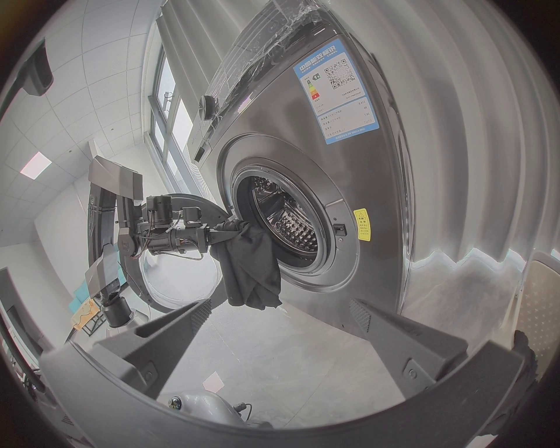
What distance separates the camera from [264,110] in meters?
0.198

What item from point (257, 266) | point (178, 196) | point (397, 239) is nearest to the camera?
point (397, 239)

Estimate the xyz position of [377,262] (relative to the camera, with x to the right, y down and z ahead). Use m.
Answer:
(0.158, 0.064, 0.218)

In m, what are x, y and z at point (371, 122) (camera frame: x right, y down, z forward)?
(0.094, -0.106, 0.124)

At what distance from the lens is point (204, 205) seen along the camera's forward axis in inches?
18.17

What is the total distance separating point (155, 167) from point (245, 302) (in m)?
4.239

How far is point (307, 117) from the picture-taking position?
16.6cm

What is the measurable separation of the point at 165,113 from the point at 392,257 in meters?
3.006

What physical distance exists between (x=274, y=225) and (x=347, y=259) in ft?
1.190

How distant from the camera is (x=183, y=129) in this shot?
68.38 inches

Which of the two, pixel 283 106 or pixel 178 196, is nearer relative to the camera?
pixel 283 106

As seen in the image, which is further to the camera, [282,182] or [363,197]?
[282,182]

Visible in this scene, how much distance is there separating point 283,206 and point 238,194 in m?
0.339

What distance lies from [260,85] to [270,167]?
142mm

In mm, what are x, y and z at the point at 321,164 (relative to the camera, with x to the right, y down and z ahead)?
(56, -81, 197)

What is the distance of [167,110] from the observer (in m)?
1.575

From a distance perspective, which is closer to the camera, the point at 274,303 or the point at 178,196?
the point at 274,303

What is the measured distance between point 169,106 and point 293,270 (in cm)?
263.3

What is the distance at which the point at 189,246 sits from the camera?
266 millimetres

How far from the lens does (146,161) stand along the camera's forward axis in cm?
275.8

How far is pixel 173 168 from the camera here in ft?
9.375

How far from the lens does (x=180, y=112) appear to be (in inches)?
59.58

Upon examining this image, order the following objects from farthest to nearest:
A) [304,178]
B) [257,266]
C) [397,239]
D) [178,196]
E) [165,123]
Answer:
[165,123] > [178,196] > [257,266] > [304,178] > [397,239]
